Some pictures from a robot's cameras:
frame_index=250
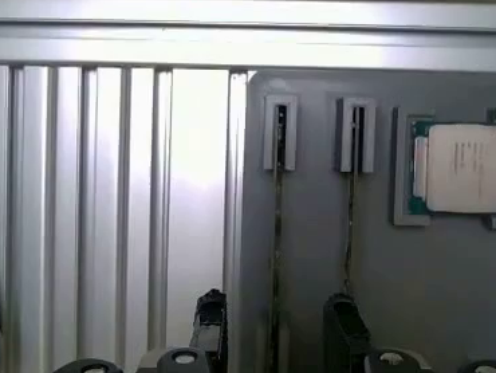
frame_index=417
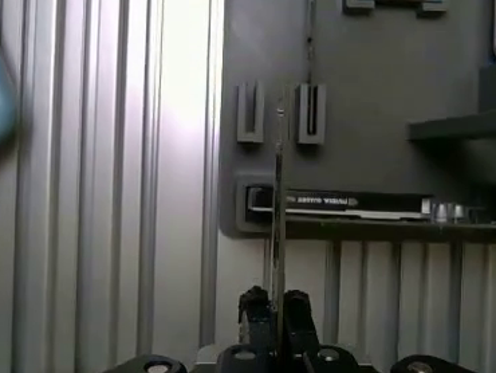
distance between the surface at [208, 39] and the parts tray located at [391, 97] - 12.1 cm
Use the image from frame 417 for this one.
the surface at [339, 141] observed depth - 32.8 cm
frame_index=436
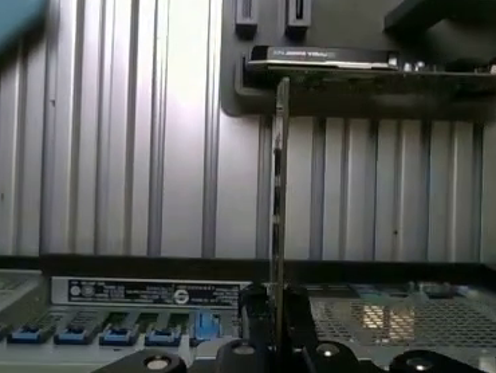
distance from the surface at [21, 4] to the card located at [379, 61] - 23.2 cm
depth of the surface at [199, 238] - 38.4 cm
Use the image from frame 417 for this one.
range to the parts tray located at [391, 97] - 32.9 cm
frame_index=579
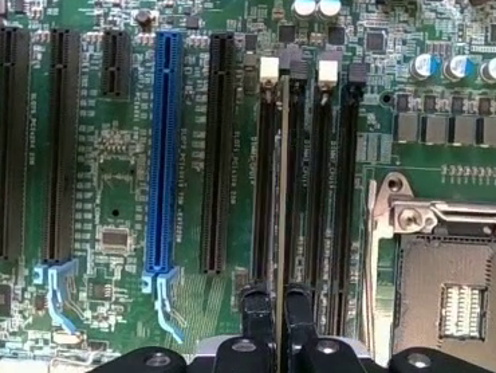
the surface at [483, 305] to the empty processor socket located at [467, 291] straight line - 0.8 cm
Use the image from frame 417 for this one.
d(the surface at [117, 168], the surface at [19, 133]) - 6.5 cm
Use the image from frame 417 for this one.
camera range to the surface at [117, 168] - 33.0 cm
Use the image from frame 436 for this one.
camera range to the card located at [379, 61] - 30.7 cm
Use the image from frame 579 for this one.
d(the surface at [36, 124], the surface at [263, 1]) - 10.1 cm
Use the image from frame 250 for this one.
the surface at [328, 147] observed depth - 26.6 cm
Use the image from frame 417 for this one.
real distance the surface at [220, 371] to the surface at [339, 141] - 24.1 cm
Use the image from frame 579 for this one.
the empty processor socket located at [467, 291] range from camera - 20.3 cm
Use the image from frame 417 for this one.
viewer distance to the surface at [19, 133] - 32.4 cm
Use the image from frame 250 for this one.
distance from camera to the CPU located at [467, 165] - 25.2 cm
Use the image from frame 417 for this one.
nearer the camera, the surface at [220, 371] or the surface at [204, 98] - the surface at [220, 371]
